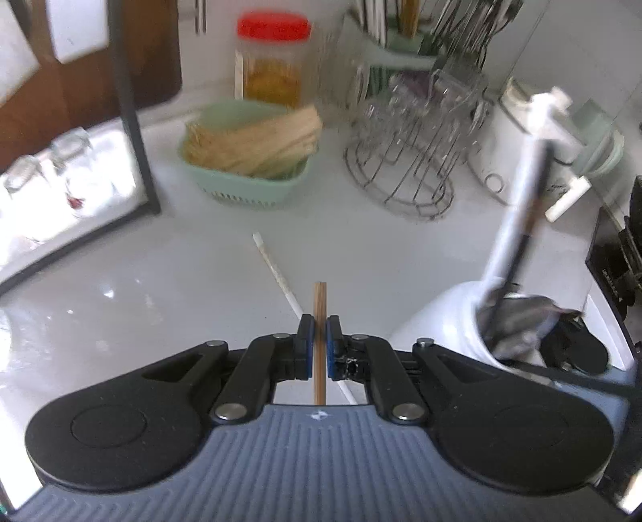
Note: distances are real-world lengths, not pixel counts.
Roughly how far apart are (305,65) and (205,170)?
0.220 m

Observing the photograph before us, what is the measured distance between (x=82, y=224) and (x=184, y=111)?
23.4 cm

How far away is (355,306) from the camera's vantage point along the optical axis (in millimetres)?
286

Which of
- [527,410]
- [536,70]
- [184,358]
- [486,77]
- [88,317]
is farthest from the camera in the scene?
[536,70]

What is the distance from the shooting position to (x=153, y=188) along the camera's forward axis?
10.31 inches

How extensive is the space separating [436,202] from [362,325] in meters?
0.211

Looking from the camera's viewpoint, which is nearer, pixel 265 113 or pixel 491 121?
pixel 265 113

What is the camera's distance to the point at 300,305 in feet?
0.899

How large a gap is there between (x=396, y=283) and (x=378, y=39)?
13.01 inches

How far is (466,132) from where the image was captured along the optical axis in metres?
0.413

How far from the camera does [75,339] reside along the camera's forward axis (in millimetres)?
199

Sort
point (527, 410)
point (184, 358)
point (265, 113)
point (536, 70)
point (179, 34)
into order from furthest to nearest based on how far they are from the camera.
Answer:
point (536, 70), point (265, 113), point (179, 34), point (184, 358), point (527, 410)

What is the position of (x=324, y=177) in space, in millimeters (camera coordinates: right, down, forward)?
(4, -94, 372)

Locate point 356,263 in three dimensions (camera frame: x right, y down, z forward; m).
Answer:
(0.037, 0.011, 0.313)

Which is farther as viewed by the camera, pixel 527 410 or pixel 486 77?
pixel 486 77

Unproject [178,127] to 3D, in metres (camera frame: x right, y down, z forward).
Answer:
(-0.205, -0.180, 0.373)

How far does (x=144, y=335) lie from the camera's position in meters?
0.224

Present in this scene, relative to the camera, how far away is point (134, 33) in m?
0.194

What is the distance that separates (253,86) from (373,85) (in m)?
0.171

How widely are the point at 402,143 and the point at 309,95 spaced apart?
0.531 ft

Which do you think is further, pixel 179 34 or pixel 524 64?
pixel 524 64

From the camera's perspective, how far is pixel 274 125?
28.7 cm

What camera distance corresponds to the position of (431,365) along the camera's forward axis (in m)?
0.079
